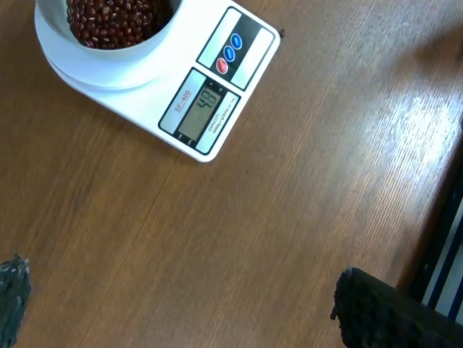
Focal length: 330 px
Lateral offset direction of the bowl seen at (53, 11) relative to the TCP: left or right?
left
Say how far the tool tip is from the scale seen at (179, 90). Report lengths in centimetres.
24.1
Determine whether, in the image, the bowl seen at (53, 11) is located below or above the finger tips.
above
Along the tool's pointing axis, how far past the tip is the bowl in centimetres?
23.1
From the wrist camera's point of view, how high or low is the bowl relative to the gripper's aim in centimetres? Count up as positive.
6.8
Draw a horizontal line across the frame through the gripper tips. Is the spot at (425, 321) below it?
yes
